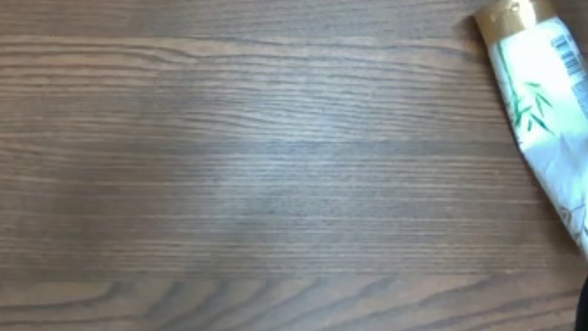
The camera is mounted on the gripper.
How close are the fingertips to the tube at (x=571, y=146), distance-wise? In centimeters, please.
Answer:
34
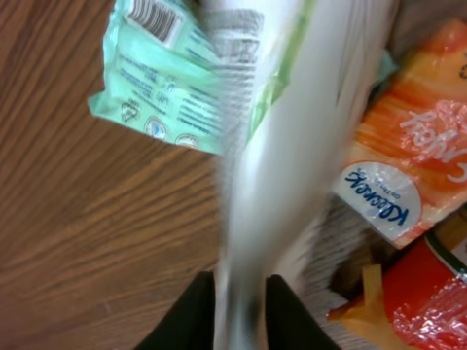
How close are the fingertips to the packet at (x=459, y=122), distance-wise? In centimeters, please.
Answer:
10
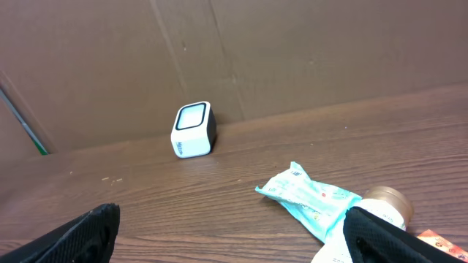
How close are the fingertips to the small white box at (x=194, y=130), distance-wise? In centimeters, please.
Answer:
44
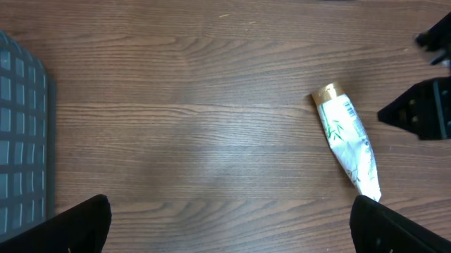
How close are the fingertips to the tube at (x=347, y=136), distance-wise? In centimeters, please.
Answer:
33
